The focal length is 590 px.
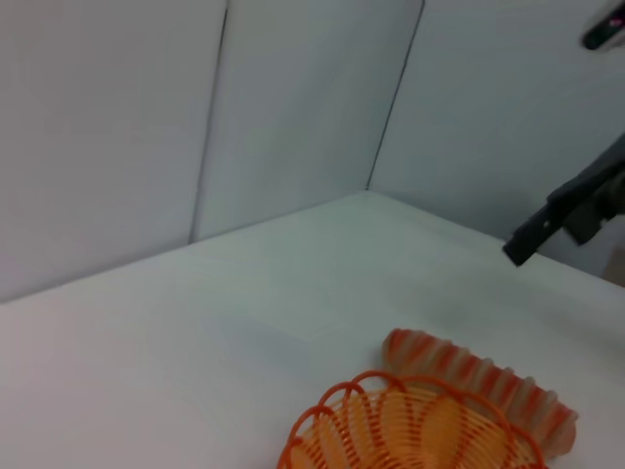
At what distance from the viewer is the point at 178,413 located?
357mm

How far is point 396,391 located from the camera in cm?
37.0

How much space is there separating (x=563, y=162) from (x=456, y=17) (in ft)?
0.79

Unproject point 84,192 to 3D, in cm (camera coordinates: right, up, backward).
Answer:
(-16.7, 3.3, -45.2)

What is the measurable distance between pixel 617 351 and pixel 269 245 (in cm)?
35.3

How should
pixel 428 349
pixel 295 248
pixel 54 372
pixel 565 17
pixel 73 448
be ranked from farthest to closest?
pixel 565 17 > pixel 295 248 > pixel 428 349 > pixel 54 372 > pixel 73 448

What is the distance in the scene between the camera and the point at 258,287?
20.70 inches

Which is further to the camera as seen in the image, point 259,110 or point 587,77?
point 587,77

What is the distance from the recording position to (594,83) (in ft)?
2.46

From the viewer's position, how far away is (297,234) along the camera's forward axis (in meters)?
0.67

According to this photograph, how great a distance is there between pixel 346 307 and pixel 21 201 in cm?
27.4

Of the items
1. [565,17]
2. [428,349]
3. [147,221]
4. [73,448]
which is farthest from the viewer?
[565,17]

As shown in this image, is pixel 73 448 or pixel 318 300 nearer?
pixel 73 448

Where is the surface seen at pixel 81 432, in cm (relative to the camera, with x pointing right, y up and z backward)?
(-12.2, -10.6, -32.7)

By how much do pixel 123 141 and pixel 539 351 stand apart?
400mm

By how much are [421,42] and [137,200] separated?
50.9 centimetres

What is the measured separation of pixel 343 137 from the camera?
770 mm

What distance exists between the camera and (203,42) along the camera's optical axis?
1.624ft

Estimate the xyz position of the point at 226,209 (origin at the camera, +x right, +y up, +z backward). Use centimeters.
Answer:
(-8.2, 2.8, -61.2)

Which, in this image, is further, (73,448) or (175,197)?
(175,197)

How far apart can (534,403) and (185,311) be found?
0.26 meters

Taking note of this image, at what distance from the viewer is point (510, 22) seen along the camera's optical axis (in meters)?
0.78

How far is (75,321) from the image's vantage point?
419 millimetres
